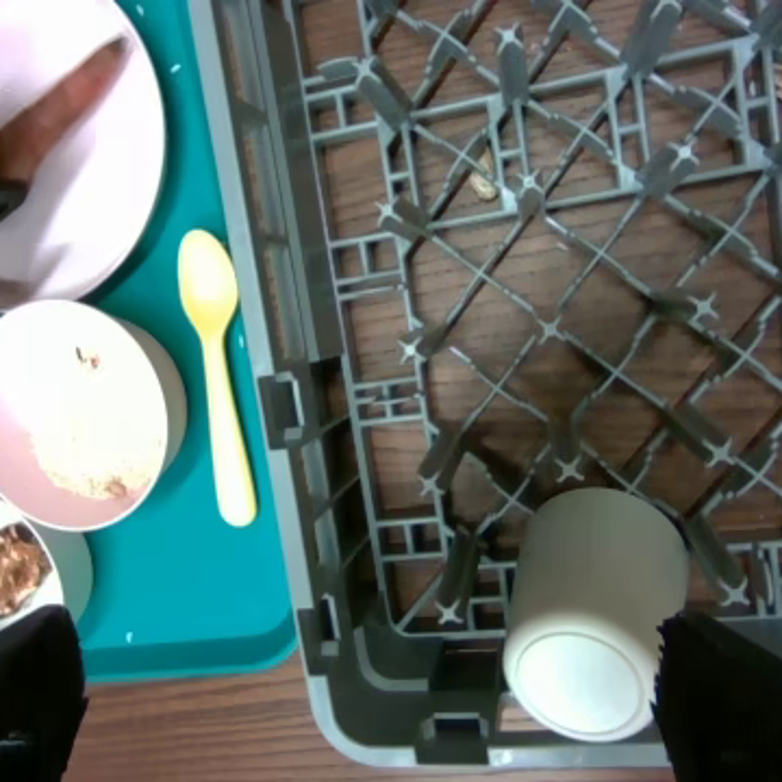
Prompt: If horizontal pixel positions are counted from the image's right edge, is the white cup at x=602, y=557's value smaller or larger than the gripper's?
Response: Smaller.

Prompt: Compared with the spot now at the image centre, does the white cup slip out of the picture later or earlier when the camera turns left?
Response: Earlier.

